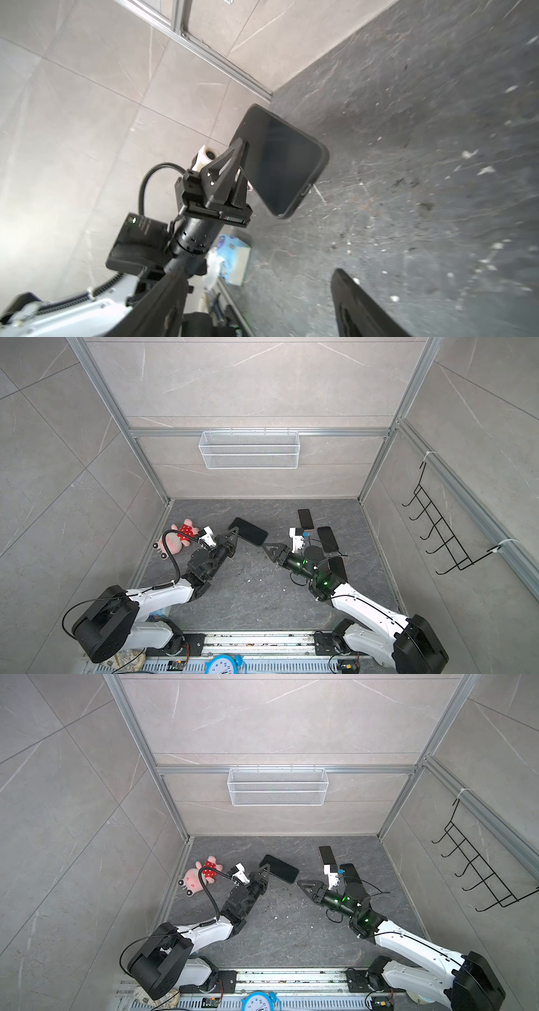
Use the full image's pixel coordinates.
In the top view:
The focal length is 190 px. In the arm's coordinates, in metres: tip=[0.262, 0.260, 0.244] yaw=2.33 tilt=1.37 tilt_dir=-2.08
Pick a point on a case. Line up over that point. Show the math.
Case: pixel (321, 159)
Going straight down, the gripper lands at: (447, 318)
Error right in the image ≈ 0.025 m (as if seen from straight overhead; perspective puts the point's pixel left of the landing spot)
Error up in the image ≈ 0.081 m
Image right, in the arm's axes = (cos(yaw), sin(yaw)) = (cos(2.33), sin(2.33)) = (-0.688, 0.725)
Image up, in the arm's axes = (-sin(yaw), cos(yaw)) = (-0.725, -0.688)
Move = error right × image right + error up × image up = 0.025 × (-0.688, 0.725) + 0.081 × (-0.725, -0.688) = (-0.076, -0.038) m
Target = tip + move = (0.262, 0.260) + (-0.076, -0.038) = (0.186, 0.222) m
Length of the move = √((-0.076)² + (-0.038)²) = 0.085 m
Lined up already (within 0.02 m)? 0.085 ≥ 0.02, so no
